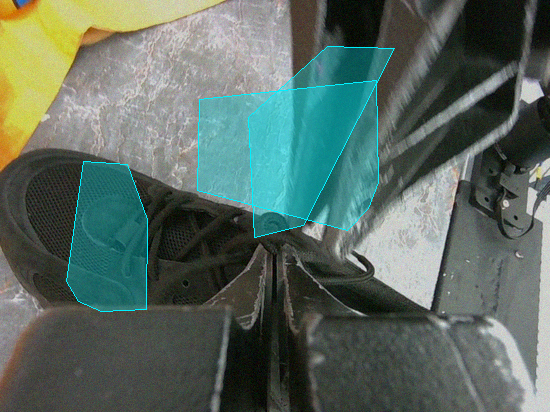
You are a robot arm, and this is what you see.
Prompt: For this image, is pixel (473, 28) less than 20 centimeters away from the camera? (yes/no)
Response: Yes.

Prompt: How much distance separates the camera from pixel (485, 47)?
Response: 10.1 centimeters.

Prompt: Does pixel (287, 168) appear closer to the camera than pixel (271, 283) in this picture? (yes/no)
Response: No.

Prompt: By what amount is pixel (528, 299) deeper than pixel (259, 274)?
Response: 23.0 centimeters.

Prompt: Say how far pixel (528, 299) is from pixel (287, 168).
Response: 27.6 centimeters.

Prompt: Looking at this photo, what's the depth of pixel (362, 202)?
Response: 10.5 centimeters.

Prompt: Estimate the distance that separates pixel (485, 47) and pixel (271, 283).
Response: 9.7 centimeters.

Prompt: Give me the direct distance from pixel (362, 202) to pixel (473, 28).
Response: 6.1 centimeters.

